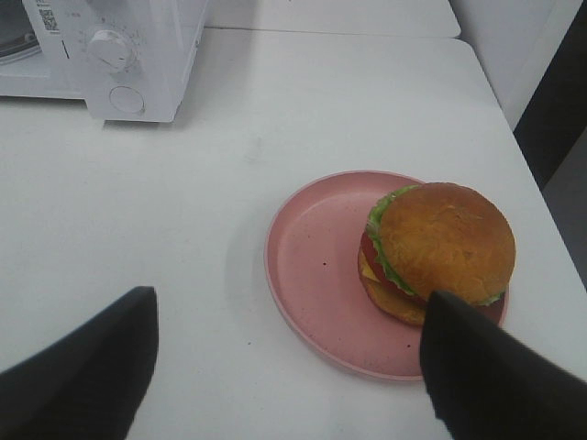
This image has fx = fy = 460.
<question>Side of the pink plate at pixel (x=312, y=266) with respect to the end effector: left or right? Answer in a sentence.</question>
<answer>To line up with the pink plate at pixel (x=312, y=266), the gripper must shift right.</answer>
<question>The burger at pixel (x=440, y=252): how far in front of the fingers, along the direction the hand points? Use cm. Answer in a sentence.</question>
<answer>Ignoring sideways offset, the burger at pixel (x=440, y=252) is ahead of the fingertips along the gripper's pointing direction by 18.6cm.</answer>
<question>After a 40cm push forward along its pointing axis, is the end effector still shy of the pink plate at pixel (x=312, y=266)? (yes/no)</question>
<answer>no</answer>
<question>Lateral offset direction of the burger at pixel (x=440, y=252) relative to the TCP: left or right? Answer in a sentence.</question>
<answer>The lateral correction needed for the burger at pixel (x=440, y=252) is to the right.</answer>
